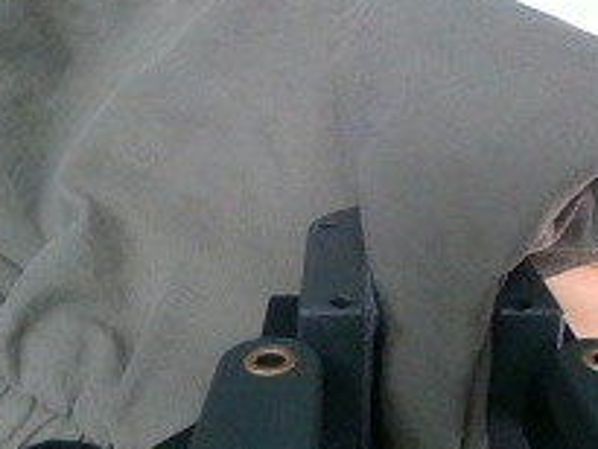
Is the surface at x=18, y=13 in front of the surface at x=491, y=153, as seen from the camera?
Options: Yes | No
-> No
What is the distance between the camera and the surface at x=243, y=211?
Options: 26.8 cm | 13.3 cm
-> 13.3 cm
Check which of the surface at x=83, y=421 and the surface at x=576, y=438 is farther from the camera.
Options: the surface at x=576, y=438 | the surface at x=83, y=421
-> the surface at x=83, y=421
